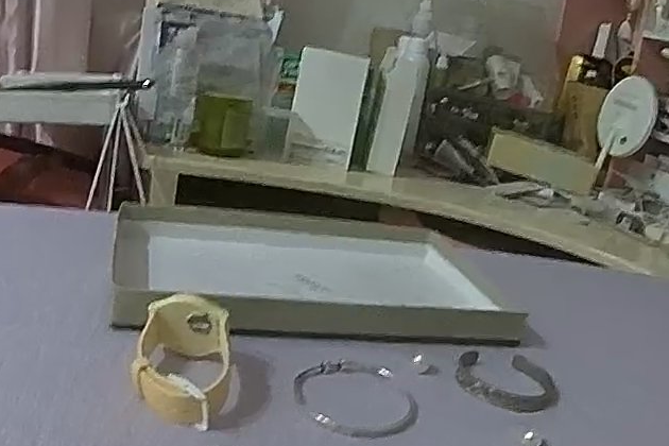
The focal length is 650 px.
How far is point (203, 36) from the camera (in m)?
0.928
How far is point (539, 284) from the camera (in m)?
0.627
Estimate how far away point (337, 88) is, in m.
0.994
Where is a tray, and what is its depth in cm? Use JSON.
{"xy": [285, 275], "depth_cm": 52.6}
